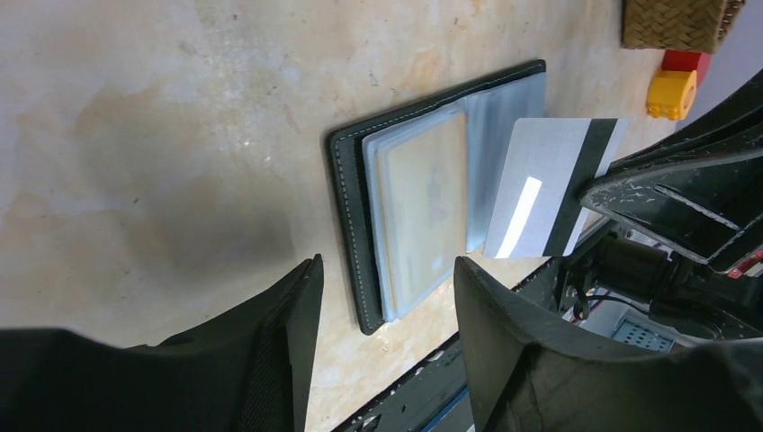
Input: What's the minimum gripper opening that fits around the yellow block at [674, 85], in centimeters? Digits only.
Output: 5.0
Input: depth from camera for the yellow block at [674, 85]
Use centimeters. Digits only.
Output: 39.4
